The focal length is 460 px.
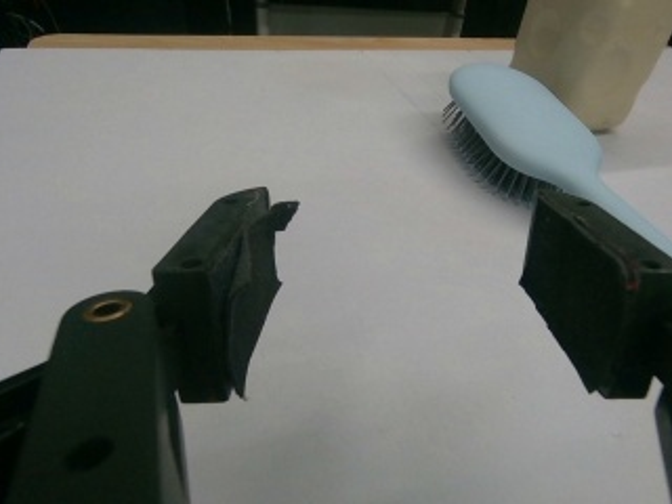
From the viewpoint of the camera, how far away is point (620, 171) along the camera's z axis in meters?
0.299

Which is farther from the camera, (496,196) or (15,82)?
(15,82)

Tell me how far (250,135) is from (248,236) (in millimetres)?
211

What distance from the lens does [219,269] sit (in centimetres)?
8.1

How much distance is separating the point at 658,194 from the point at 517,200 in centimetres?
10.6

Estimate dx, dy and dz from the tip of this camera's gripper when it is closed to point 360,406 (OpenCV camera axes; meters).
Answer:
(-0.006, 0.058, 0.051)

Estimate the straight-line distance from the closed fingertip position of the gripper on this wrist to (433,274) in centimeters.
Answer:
10.8

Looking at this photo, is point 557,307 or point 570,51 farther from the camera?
point 570,51

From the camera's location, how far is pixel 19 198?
228 mm

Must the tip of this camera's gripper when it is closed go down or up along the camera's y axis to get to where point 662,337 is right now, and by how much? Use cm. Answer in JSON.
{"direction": "down", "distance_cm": 2.0}

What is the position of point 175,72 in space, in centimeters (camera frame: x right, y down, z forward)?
(-11.9, -13.4, 35.2)

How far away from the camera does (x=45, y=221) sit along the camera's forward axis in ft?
0.712

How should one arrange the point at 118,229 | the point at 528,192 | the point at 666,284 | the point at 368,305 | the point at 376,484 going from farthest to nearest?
the point at 528,192 → the point at 118,229 → the point at 368,305 → the point at 376,484 → the point at 666,284

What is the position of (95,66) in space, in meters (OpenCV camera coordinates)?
(-0.174, -0.135, 0.347)

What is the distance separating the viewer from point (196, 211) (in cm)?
23.1

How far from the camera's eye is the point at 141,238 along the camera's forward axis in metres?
0.213

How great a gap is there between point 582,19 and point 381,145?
0.152 m

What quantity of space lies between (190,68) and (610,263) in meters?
0.356

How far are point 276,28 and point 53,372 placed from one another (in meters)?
1.736

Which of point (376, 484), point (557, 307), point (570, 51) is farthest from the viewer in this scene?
point (570, 51)

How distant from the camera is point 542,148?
0.785ft

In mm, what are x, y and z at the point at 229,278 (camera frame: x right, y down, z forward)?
(-19, 5, 86)

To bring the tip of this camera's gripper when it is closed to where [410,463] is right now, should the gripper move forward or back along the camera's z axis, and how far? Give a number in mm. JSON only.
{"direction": "forward", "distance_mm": 37}

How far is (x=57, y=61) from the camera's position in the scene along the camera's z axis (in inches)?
13.65

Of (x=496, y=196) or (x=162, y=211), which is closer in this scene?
(x=162, y=211)

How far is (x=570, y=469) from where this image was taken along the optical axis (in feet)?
0.472
